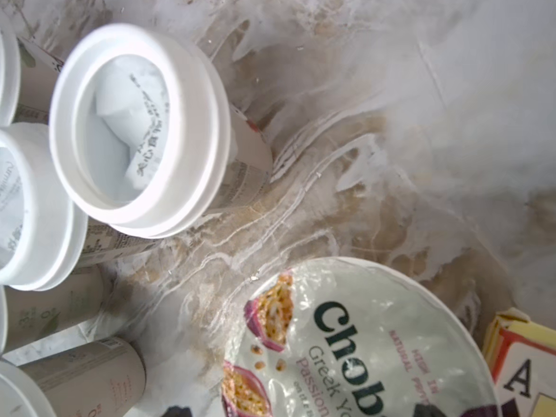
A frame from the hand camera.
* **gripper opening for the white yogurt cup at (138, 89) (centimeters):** 6.7
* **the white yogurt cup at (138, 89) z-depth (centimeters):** 12.0
